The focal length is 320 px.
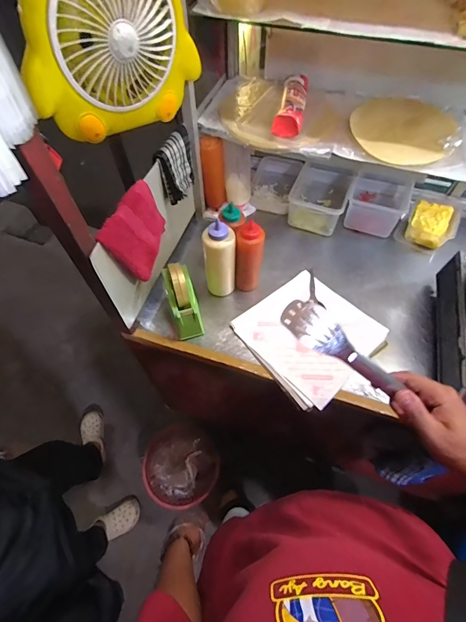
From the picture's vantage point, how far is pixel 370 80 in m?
0.814

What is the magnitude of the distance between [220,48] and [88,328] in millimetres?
1367

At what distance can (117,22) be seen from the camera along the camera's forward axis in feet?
1.364

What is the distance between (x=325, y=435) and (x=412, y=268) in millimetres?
675

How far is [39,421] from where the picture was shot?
1506mm

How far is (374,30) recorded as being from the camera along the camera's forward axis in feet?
1.719

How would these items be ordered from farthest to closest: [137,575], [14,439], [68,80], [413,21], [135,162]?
[14,439] > [137,575] > [135,162] > [413,21] > [68,80]

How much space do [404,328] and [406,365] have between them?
87mm

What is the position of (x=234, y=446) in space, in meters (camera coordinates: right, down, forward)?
(0.008, 0.593, 1.393)

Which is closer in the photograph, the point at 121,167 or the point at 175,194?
the point at 175,194

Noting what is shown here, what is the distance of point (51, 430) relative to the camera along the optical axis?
1469 millimetres

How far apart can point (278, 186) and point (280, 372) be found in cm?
61.9

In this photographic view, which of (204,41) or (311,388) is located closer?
(311,388)

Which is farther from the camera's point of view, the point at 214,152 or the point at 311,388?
the point at 214,152

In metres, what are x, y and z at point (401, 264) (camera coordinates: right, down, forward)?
(0.441, -0.122, 0.832)

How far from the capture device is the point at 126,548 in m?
1.292

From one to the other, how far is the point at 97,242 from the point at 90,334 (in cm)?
130.8

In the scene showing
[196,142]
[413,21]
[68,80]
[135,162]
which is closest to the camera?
[68,80]

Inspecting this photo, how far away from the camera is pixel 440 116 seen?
2.233 ft

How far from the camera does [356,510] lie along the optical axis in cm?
41.1

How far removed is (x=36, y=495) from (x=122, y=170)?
0.977 meters

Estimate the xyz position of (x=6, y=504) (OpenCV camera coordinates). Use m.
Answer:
(-0.424, 0.361, 0.595)

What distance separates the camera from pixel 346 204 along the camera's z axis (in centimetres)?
84.2
